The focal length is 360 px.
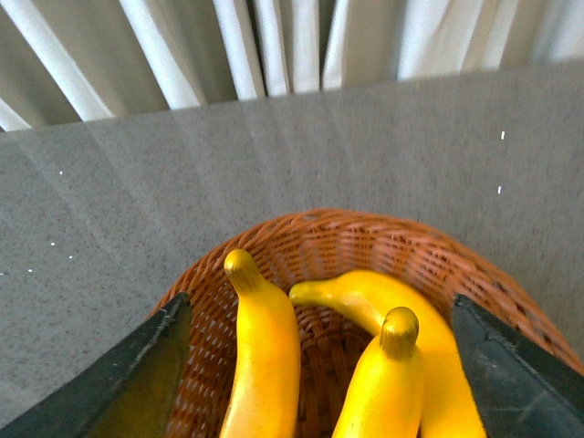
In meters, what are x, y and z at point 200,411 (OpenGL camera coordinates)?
(-0.058, -0.120, -0.229)

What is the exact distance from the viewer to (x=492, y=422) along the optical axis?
8.2 cm

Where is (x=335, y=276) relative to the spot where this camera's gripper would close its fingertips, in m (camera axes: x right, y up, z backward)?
(0.024, -0.017, -0.169)

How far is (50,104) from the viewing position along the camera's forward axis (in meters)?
0.558

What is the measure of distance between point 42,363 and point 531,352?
341 millimetres

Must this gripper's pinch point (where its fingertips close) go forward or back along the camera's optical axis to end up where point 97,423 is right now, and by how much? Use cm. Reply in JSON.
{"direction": "back", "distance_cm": 4.2}

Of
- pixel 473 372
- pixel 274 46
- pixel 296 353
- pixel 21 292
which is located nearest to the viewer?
pixel 473 372

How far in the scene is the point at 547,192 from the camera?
324 mm

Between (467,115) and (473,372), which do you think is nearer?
(473,372)

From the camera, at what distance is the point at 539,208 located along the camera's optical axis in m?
0.314

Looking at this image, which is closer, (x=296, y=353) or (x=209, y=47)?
(x=296, y=353)

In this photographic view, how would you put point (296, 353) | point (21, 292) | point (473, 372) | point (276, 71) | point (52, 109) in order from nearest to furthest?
point (473, 372) < point (296, 353) < point (21, 292) < point (276, 71) < point (52, 109)

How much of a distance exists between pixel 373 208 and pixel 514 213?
0.120m

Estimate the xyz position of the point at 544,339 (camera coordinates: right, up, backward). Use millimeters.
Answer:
(129, -59, -183)

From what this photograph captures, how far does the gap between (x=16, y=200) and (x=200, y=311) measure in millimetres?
350

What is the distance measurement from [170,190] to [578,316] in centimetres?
38.7

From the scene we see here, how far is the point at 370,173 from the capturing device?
377 mm

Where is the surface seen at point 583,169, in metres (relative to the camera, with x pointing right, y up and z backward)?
(0.272, 0.051, -0.336)

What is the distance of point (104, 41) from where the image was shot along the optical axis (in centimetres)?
48.0

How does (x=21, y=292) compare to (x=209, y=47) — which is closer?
(x=21, y=292)

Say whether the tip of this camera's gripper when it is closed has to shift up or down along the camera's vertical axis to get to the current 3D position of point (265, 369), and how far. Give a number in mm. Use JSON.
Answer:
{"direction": "down", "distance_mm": 51}

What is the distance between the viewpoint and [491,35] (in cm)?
43.9

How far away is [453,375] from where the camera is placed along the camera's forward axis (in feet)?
0.614

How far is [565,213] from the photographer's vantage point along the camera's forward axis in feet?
1.007

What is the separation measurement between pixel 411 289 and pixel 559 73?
1.303 ft

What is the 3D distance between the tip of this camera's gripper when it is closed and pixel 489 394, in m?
0.045

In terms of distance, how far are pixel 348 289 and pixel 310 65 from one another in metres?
0.333
